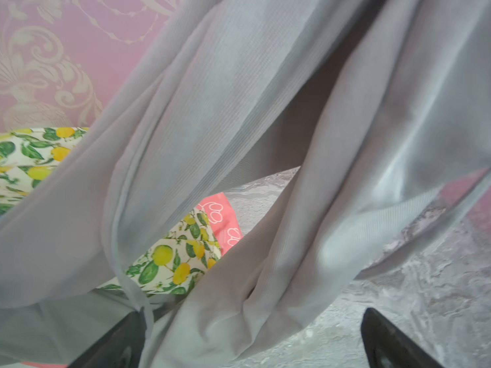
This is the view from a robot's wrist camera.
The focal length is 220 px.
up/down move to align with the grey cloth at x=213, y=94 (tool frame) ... Up 8 centimetres
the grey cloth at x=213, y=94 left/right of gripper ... Left
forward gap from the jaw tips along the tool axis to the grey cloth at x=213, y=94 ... 3 centimetres
